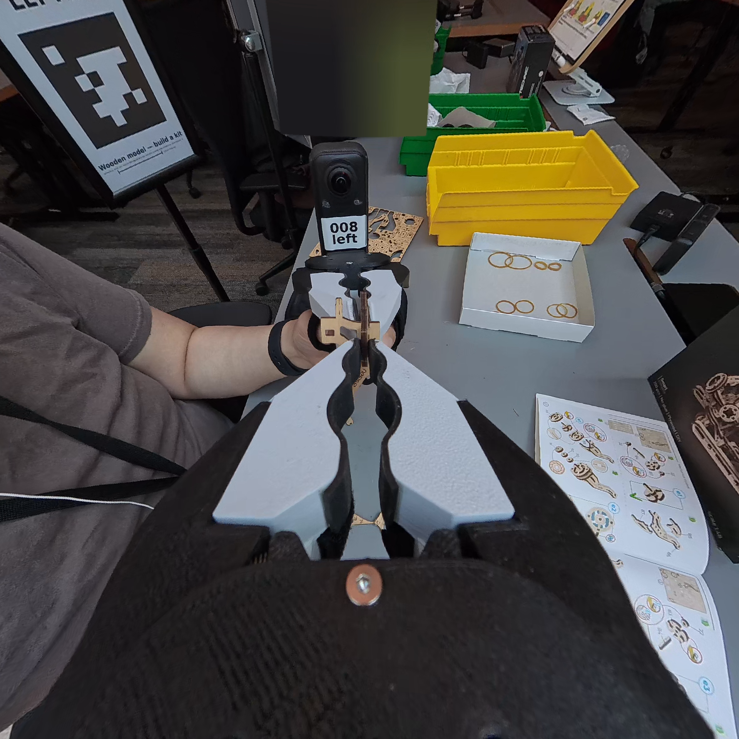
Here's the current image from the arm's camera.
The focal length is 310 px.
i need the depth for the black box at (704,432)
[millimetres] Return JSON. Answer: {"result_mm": 310}
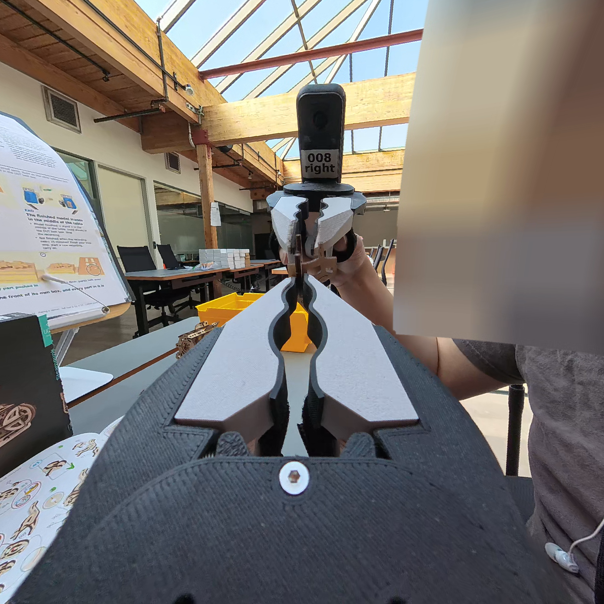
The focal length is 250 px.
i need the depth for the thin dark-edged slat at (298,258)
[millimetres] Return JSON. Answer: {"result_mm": 140}
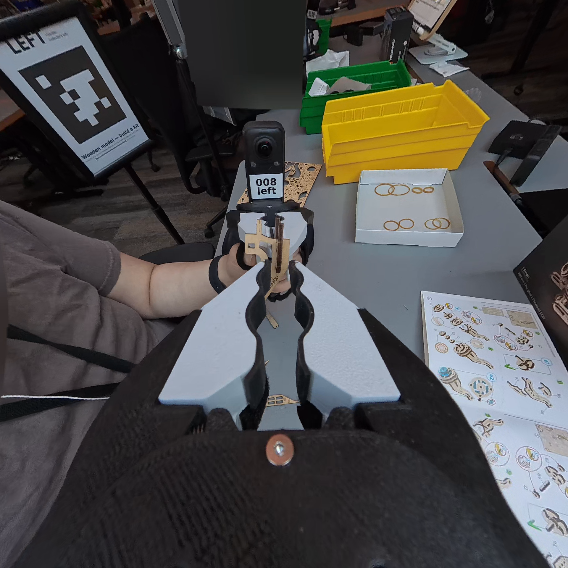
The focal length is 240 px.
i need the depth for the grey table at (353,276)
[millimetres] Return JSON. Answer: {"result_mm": 412}
